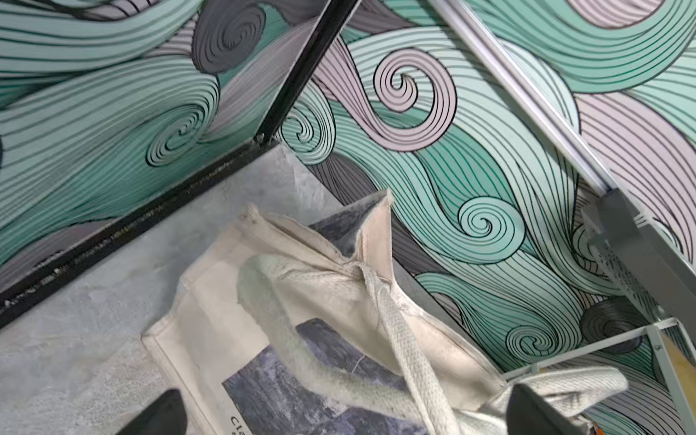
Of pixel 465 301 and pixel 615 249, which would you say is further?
pixel 465 301

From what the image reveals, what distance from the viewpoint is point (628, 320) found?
64.1 centimetres

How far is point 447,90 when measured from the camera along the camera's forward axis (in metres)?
0.564

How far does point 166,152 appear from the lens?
0.452 metres

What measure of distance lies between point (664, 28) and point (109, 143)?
0.668m

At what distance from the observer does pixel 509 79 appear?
19.52 inches

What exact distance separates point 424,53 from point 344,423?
1.659 ft

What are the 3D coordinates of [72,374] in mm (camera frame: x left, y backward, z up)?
(276, -339, -147)

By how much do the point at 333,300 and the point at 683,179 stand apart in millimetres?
581

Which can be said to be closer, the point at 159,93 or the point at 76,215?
the point at 159,93

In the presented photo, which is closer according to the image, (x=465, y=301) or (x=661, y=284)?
(x=661, y=284)

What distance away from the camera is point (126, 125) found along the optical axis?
339mm

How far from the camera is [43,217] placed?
336 mm

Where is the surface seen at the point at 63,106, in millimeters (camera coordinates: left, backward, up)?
(221, -258, 81)

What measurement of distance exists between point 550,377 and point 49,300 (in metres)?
0.486

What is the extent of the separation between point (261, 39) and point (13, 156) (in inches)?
11.41

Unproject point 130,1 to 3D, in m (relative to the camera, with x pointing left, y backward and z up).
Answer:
(0.156, -0.237, 0.146)

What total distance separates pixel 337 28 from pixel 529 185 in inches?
16.58

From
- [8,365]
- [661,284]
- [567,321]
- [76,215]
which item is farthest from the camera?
[567,321]

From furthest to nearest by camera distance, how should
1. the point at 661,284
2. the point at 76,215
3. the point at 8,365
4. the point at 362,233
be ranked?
the point at 661,284 → the point at 76,215 → the point at 8,365 → the point at 362,233

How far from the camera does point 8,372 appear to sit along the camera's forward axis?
316 mm

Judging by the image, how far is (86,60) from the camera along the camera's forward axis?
9.61 inches

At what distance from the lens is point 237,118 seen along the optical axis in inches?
22.53
